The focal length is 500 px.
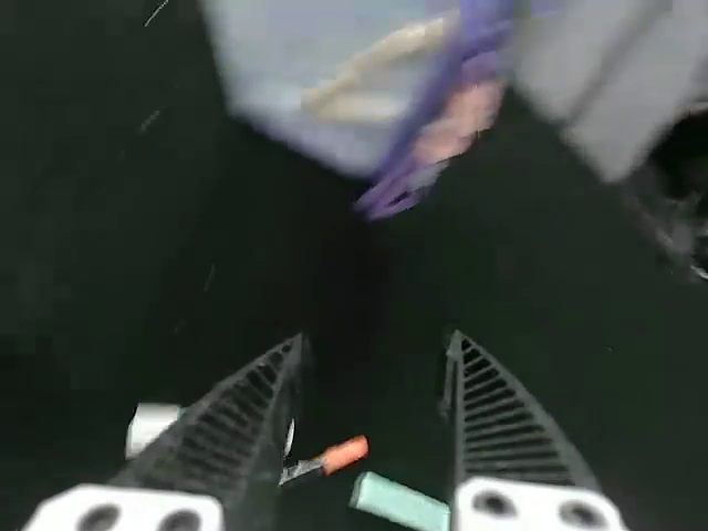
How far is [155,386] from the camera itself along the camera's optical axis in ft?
0.88

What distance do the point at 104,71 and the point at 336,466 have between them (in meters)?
0.28

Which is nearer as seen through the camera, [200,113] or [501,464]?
[501,464]

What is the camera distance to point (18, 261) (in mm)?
268

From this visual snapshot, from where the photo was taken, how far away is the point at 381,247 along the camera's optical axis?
33.6cm

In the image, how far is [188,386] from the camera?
0.27 meters

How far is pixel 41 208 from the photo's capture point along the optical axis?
28.1 centimetres

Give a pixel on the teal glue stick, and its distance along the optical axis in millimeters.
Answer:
(402, 505), 287 millimeters

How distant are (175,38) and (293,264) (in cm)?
17.7

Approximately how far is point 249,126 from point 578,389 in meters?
0.29

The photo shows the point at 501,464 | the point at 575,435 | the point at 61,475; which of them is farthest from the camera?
the point at 575,435

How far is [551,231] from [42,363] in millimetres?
339

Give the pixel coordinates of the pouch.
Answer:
[320,79]

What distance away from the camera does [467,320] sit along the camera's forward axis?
1.102 ft

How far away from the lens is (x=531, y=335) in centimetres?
34.6

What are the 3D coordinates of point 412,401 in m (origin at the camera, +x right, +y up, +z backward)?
(0.030, -0.083, -0.308)

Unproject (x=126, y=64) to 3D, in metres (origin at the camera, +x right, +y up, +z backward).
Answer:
(-0.152, 0.130, -0.323)

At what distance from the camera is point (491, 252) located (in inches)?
14.05

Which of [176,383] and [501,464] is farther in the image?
[176,383]
